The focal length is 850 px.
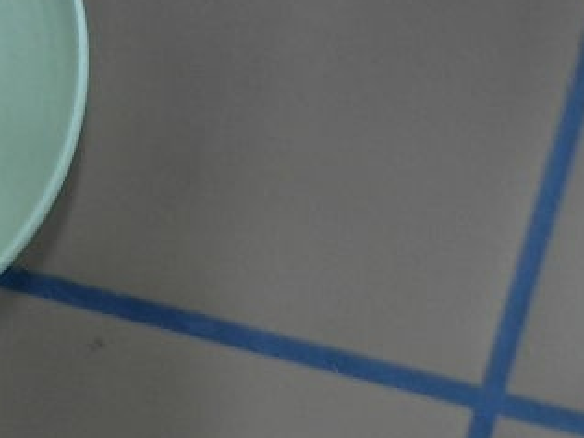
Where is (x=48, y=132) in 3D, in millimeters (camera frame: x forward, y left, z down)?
(325, 92, -33)

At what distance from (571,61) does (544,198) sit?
5.6 centimetres

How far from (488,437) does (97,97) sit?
0.689ft

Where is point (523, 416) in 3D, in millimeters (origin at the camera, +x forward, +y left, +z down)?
(346, -95, 81)

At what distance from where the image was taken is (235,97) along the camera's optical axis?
34.6 cm

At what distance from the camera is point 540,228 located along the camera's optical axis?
0.348m

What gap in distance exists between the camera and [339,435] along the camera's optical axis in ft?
1.128

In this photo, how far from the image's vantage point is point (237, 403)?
1.125ft

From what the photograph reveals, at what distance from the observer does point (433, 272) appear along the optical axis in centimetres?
34.6

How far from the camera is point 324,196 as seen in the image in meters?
0.346

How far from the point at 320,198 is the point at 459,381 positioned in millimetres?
93

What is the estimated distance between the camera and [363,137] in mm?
347

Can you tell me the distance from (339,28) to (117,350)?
157mm

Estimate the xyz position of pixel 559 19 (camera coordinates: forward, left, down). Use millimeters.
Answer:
(350, -107, -80)

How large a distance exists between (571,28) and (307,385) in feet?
0.588

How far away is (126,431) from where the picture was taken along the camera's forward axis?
0.341 meters

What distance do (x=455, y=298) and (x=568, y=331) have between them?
1.89 inches

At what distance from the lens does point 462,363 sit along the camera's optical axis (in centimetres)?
34.6
